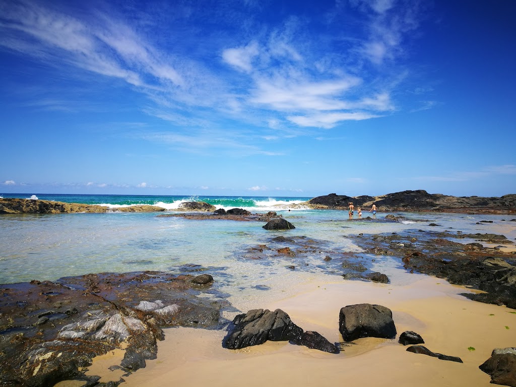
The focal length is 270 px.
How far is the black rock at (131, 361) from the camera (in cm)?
385.4
